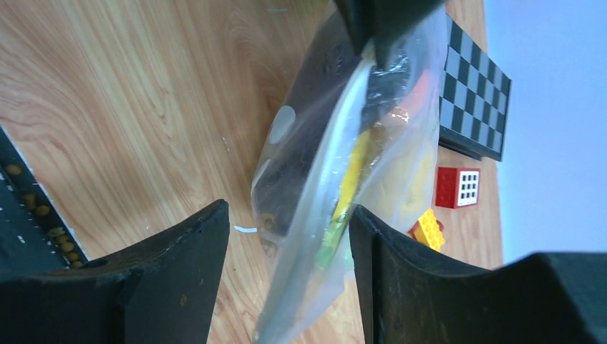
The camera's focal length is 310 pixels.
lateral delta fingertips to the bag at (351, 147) Right: 2.8 cm
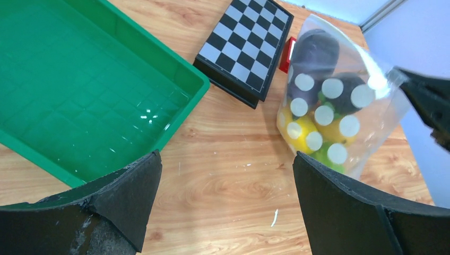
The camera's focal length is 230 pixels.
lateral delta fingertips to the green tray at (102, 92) Left: 20.3 cm
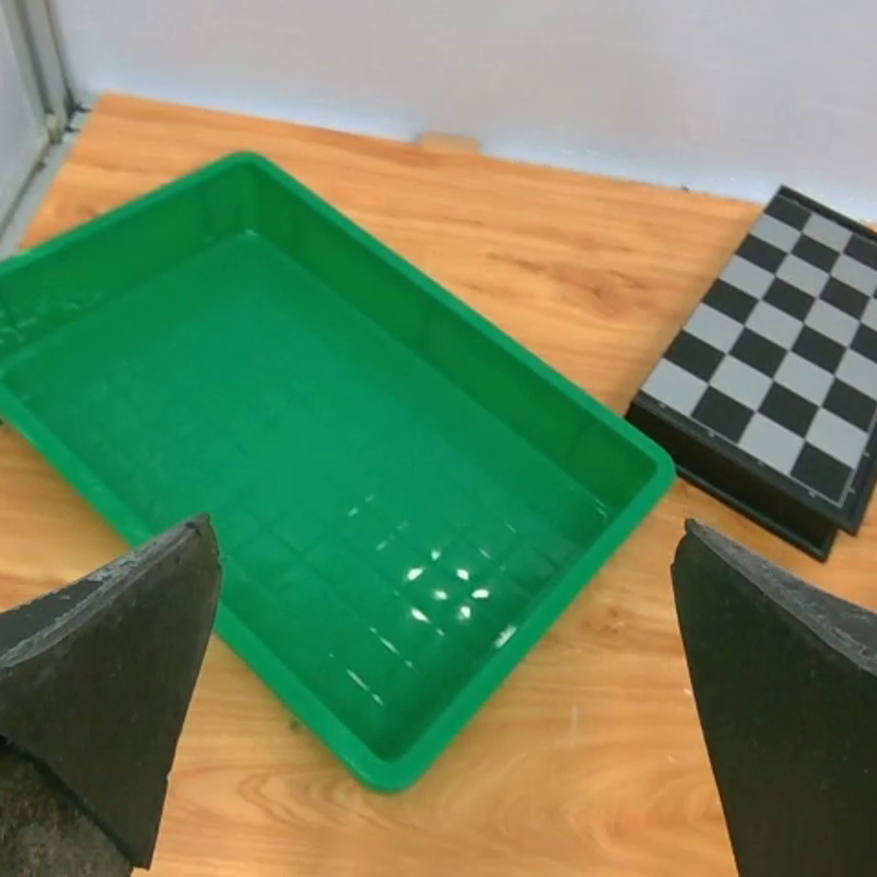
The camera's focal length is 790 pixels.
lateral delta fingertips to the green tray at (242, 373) Left: 13.6 cm
